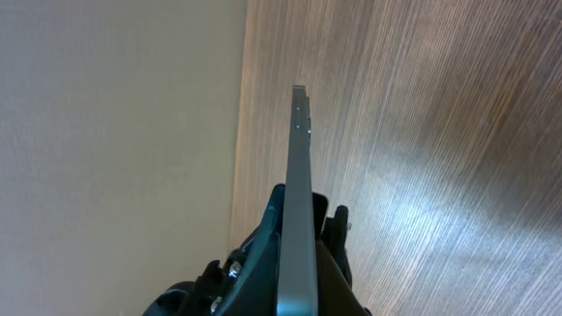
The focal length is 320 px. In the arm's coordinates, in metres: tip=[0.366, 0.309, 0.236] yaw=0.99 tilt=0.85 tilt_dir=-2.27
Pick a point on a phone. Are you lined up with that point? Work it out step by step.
Phone: at (299, 181)
Going straight down, the gripper lands at: (528, 119)
Offset right in the picture ≈ -0.007 m
Offset up in the picture ≈ 0.020 m (measured in the arm's xy plane; from this camera angle, the point appears below the landing spot)
Picture right, in the arm's axes = (cos(yaw), sin(yaw)) = (cos(0.99), sin(0.99)) = (0.549, 0.836)
Picture up, in the arm's axes = (-sin(yaw), cos(yaw)) = (-0.836, 0.549)
Move = offset right * picture right + offset up * picture up = -0.007 * (0.549, 0.836) + 0.020 * (-0.836, 0.549) = (-0.021, 0.005) m
Target = tip + move = (0.366, 0.309) + (-0.021, 0.005) = (0.345, 0.314) m
Distance to move = sqrt((-0.021)^2 + 0.005^2) = 0.022 m
Lined up (within 0.02 m)? 0.022 >= 0.02, so no
